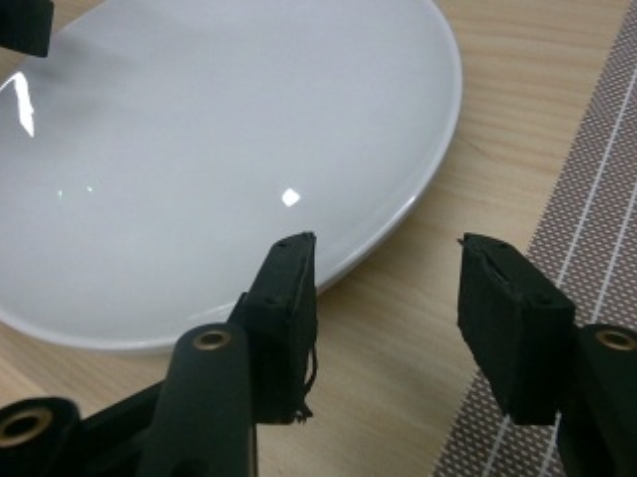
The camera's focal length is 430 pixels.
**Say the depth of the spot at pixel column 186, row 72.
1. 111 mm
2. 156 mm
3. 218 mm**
3

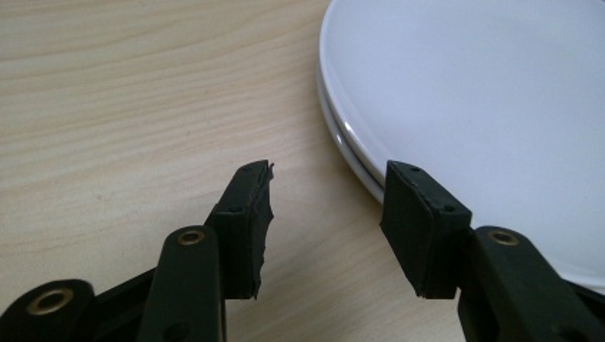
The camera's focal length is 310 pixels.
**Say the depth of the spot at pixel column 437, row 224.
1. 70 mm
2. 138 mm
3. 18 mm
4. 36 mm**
1

